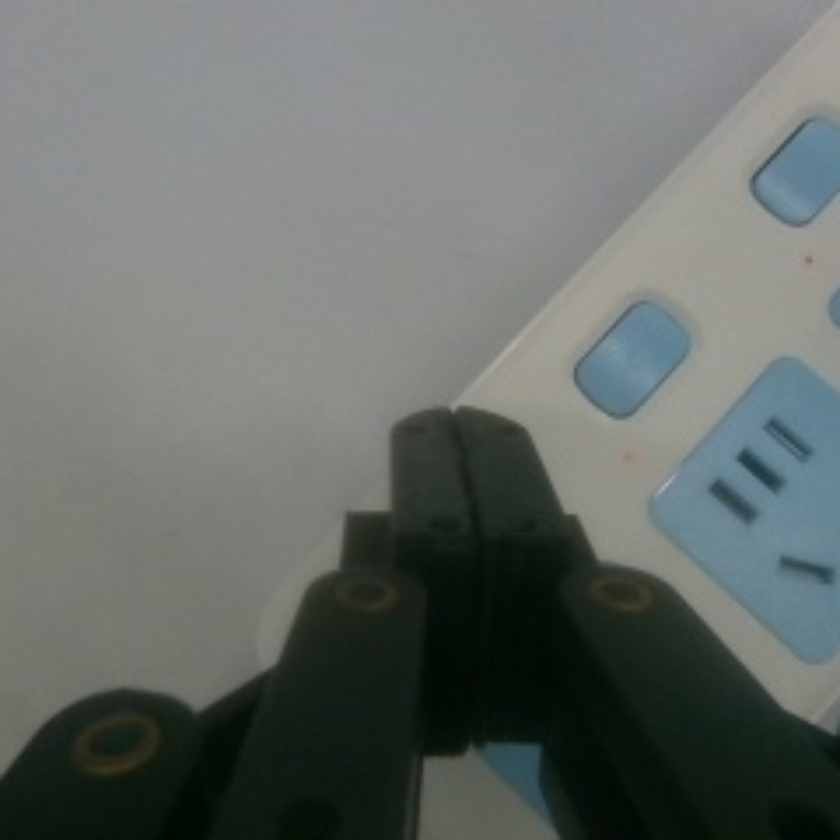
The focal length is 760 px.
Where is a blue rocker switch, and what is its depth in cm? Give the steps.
Pixel: (631, 351)
Endpoints: (594, 400), (672, 315)
Span in pixels = sqrt((672 - 594)^2 + (400 - 315)^2) = 115 px
Actual span ≈ 1.8 cm
Depth = focal length * actual span / span in pixels = 760 * 1.8 / 115 = 11.9 cm
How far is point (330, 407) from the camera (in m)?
0.150
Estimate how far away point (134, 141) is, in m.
0.159
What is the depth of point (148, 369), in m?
0.152
